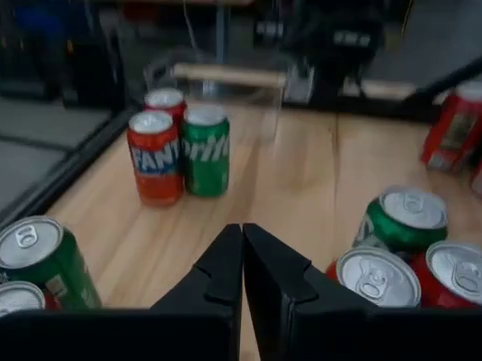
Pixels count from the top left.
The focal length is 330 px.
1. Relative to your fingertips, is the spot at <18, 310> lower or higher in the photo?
Lower
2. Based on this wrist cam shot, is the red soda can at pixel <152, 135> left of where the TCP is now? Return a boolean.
True
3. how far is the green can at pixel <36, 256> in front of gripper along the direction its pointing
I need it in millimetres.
116 mm
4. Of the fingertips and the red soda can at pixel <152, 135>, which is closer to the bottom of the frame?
The fingertips
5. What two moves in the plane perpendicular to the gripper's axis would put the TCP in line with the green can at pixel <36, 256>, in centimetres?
14.2 cm left and 8.1 cm down
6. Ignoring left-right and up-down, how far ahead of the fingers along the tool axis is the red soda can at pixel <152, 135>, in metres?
0.286 m
